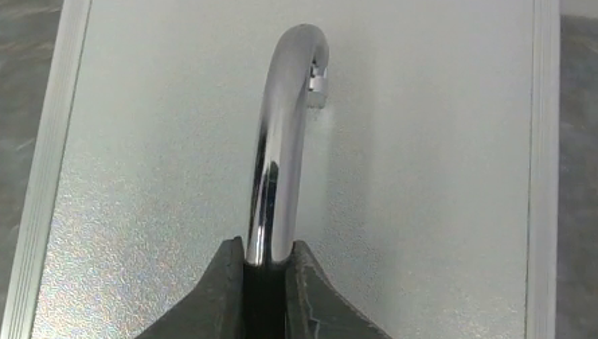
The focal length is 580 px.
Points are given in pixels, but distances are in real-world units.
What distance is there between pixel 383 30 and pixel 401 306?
8.4 cm

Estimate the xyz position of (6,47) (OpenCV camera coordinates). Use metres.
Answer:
(-0.175, -0.072, 0.339)

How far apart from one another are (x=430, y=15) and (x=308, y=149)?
5.7 cm

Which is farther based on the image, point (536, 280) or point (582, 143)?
point (582, 143)

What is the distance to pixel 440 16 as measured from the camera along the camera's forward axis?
7.24 inches

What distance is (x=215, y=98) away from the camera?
17.5 centimetres

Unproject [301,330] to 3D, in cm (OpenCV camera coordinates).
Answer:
(0.0, 2.5, 8.9)

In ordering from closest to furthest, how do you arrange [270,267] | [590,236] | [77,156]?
[270,267] < [77,156] < [590,236]

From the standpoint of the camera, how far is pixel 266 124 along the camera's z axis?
5.41 inches

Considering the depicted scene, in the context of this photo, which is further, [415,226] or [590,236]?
[590,236]

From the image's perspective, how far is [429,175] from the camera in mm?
176

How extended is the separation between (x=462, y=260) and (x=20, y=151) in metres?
0.261

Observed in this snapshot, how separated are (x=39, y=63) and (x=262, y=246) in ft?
0.875

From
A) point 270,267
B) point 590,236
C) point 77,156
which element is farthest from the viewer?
point 590,236

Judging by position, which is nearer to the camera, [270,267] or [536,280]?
[270,267]

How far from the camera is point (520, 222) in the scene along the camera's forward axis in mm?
175

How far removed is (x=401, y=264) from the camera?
17.1 cm

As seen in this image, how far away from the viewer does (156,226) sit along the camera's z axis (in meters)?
0.165

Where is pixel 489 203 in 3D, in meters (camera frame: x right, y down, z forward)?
(0.057, 0.010, 0.176)

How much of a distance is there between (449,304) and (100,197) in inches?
4.18

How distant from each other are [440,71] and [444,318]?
7.4cm

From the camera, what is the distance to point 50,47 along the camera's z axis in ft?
1.119

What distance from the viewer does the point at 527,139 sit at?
0.590 feet
